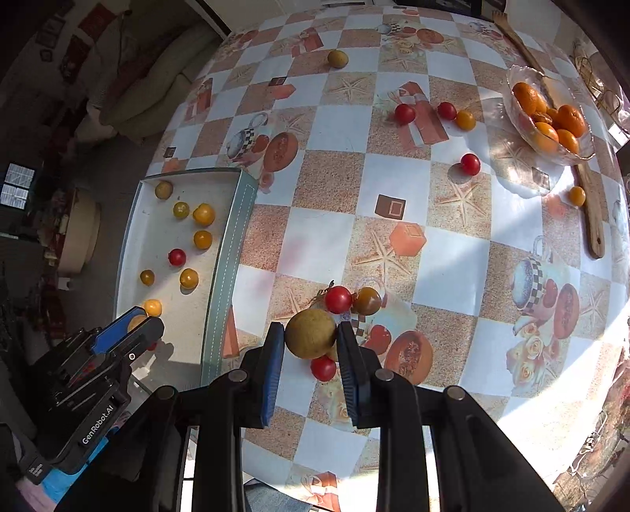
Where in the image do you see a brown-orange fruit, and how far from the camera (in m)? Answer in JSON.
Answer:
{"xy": [367, 300], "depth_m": 0.181}

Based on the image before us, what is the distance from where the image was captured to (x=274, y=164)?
9.66 inches

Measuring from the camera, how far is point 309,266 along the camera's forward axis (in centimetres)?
22.0

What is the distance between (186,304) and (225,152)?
0.199m

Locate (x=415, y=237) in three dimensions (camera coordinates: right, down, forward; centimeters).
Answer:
(9.0, -2.7, 19.0)

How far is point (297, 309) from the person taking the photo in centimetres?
21.9

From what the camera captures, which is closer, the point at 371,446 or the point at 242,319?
the point at 371,446

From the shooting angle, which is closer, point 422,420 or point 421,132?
point 422,420

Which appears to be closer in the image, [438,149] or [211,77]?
[438,149]

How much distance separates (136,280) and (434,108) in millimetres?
460

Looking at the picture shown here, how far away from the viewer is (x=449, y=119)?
17.7 cm

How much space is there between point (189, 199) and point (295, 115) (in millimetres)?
170

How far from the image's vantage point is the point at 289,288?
224 mm

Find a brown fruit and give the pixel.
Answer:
[338, 58]

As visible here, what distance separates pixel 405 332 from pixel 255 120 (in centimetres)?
29.7

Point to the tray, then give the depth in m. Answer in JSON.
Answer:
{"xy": [230, 252], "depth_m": 0.228}

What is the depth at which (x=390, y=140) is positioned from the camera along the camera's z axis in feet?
0.670

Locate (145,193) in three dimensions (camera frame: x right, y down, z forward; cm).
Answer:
(-25.3, -11.6, 29.9)

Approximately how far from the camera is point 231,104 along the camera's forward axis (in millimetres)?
288

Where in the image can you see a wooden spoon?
[591, 213]

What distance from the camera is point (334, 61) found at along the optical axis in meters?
0.220
